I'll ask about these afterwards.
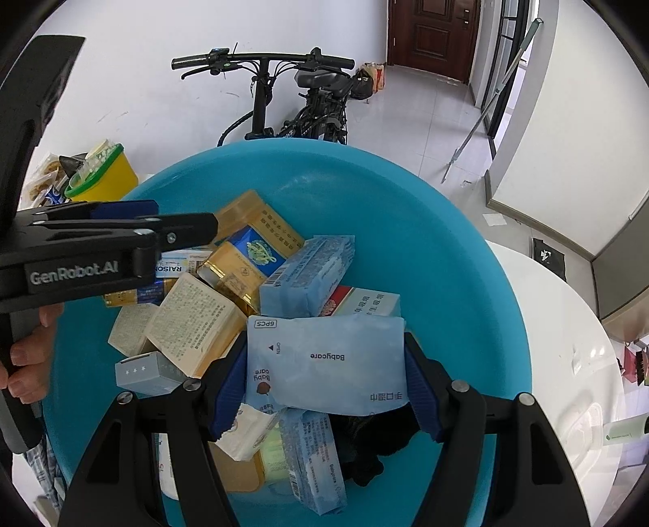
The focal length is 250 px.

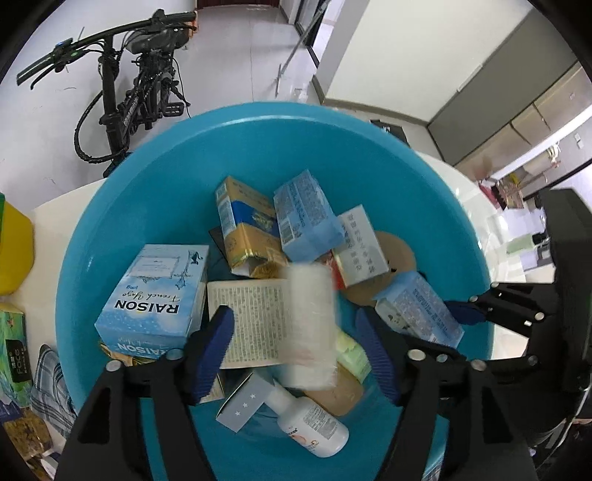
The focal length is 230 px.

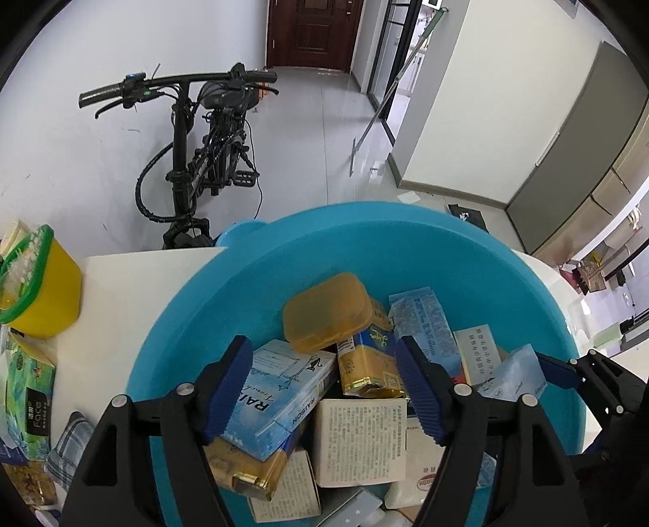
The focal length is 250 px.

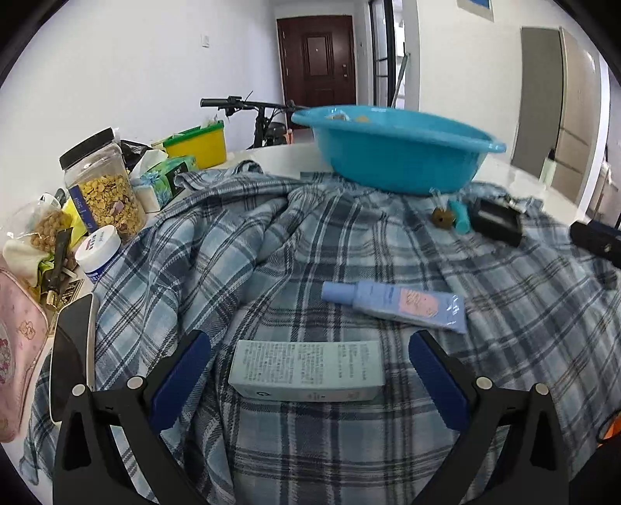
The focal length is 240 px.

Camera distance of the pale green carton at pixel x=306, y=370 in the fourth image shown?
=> roughly 10.9 centimeters
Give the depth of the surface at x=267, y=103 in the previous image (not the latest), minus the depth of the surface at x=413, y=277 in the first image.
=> 178.1 centimeters
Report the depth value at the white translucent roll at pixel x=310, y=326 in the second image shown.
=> roughly 14.5 centimeters
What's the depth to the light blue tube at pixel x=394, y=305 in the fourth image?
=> roughly 15.7 centimeters
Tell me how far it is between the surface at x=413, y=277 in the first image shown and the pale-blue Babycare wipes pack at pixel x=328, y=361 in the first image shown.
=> roughly 8.7 centimeters
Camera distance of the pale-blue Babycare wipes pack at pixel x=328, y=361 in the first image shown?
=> roughly 10.1 centimeters
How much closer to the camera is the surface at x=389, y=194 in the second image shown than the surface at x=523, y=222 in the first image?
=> 93.1 centimeters
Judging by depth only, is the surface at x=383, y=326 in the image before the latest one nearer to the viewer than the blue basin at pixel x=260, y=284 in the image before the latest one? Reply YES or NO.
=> NO
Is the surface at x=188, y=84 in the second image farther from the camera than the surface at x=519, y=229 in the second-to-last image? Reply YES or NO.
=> NO
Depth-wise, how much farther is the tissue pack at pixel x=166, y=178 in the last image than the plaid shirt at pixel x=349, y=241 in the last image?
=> roughly 9.3 centimeters
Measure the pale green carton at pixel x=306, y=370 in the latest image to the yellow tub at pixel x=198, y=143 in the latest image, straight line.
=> roughly 47.4 centimeters
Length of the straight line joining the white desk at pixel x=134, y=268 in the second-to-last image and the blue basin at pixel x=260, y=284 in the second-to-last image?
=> roughly 19.3 centimeters
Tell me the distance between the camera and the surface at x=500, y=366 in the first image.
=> roughly 9.4 centimeters
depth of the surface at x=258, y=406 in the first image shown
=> roughly 9.4 centimeters
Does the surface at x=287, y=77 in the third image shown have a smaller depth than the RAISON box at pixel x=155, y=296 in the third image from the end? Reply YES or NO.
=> NO
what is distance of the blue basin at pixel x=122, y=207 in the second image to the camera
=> roughly 11.7 centimeters
